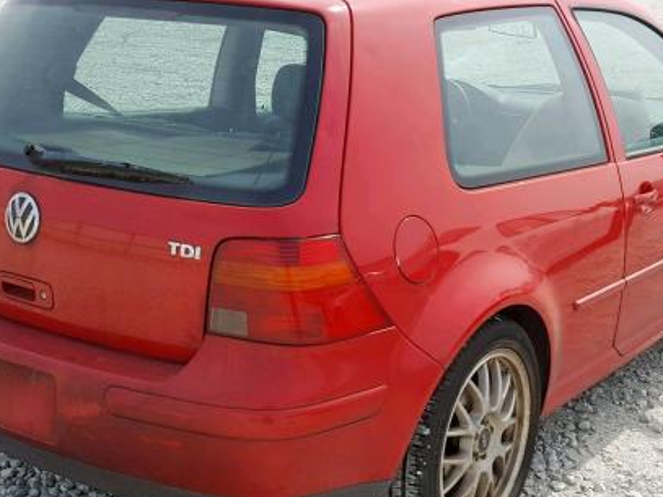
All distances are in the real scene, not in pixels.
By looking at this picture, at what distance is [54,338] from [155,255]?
1.35 ft

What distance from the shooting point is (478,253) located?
2640mm

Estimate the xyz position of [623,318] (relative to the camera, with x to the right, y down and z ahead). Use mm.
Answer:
(1062, 255, 3516)

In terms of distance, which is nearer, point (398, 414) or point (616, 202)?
point (398, 414)

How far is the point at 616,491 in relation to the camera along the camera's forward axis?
10.9 feet

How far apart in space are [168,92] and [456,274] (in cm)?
104

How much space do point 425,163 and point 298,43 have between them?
17.6 inches

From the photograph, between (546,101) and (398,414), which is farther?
(546,101)

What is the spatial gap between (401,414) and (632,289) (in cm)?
143

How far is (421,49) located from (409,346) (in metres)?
0.81

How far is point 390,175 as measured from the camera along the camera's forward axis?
2.43 metres

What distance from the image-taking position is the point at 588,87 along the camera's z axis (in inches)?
131

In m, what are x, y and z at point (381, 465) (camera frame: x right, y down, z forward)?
(0.13, 0.55, 2.46)

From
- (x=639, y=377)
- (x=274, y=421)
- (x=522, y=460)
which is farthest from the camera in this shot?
(x=639, y=377)

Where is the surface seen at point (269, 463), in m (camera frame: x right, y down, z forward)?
(-0.14, 0.50, 2.27)

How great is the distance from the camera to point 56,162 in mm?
2521

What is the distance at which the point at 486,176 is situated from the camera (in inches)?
109

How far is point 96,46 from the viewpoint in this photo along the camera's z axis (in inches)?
112

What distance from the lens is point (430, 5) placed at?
278 cm

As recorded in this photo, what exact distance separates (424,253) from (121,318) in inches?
30.5

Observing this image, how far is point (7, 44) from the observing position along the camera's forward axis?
2.88 m

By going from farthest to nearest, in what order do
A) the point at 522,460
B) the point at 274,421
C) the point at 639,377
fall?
the point at 639,377
the point at 522,460
the point at 274,421

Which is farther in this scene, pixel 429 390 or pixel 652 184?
pixel 652 184
